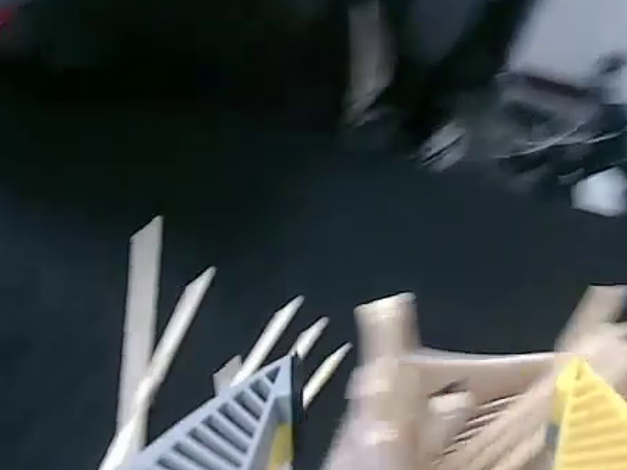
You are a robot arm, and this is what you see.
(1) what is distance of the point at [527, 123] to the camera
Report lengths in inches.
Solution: 64.0 inches
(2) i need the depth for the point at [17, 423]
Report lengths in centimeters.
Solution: 32.3 centimeters
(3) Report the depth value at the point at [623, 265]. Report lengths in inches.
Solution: 18.5 inches
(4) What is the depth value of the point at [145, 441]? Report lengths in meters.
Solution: 0.327 meters
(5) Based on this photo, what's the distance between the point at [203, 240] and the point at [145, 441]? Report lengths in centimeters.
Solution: 13.3 centimeters
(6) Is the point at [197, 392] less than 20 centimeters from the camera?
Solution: Nope
